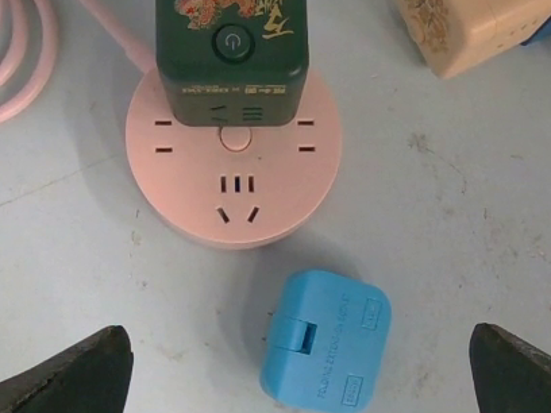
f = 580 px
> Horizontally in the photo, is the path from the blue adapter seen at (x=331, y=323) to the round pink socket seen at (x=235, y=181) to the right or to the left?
left
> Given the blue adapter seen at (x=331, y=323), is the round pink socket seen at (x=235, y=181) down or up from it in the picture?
up
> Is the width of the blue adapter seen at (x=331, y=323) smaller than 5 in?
yes
